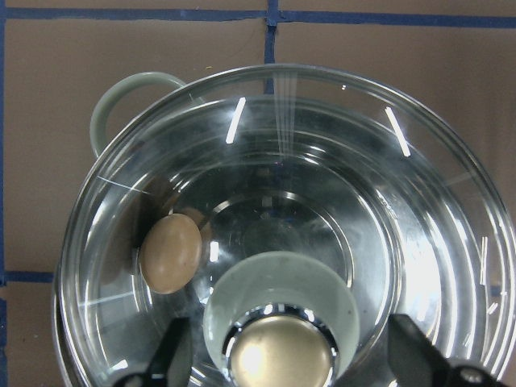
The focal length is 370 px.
- Length of the straight line joining the knob at pixel (278,355) and the tan egg at pixel (171,254)?
A. 0.13 m B. 0.19 m C. 0.28 m
- A.
- From this vantage point, how far off is the knob?
A. 0.08 m B. 0.15 m
- B.
- For my lab report, what is the width of the tan egg?
A. 0.05 m B. 0.07 m
- A.
